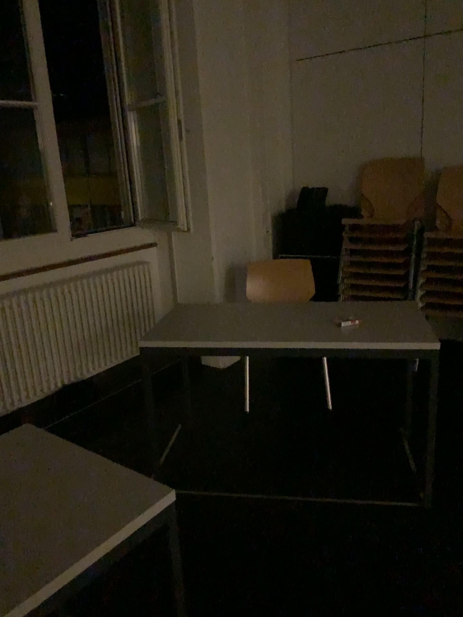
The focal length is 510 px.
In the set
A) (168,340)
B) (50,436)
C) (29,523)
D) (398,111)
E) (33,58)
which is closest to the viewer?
(29,523)

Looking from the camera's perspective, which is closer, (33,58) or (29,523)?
(29,523)

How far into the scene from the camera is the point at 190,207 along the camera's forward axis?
3.33 meters

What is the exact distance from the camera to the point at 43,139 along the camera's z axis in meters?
2.95

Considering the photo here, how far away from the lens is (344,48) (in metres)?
3.69

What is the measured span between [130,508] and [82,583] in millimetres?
162

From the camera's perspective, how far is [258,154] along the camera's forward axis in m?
3.90

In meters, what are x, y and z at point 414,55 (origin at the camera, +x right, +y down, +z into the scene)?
(1.24, -1.65, 3.43)

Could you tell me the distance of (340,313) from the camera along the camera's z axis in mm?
2322

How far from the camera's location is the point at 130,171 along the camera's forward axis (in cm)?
352

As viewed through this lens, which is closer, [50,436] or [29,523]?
[29,523]

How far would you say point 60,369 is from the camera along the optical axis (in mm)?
3021

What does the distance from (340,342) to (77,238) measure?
197 cm

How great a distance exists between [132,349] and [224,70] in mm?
1992

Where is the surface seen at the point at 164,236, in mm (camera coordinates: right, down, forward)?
(-475, -468, 3658)

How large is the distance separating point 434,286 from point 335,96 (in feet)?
5.36

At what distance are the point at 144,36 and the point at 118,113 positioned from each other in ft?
1.66

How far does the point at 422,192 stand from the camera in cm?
360

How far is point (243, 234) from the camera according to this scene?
3.79 metres

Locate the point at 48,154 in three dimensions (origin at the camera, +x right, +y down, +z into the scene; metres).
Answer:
(-1.06, -0.86, 2.99)

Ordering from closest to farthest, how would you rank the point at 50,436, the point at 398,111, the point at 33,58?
1. the point at 50,436
2. the point at 33,58
3. the point at 398,111

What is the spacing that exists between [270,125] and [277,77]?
0.36m

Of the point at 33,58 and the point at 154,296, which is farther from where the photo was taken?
the point at 154,296
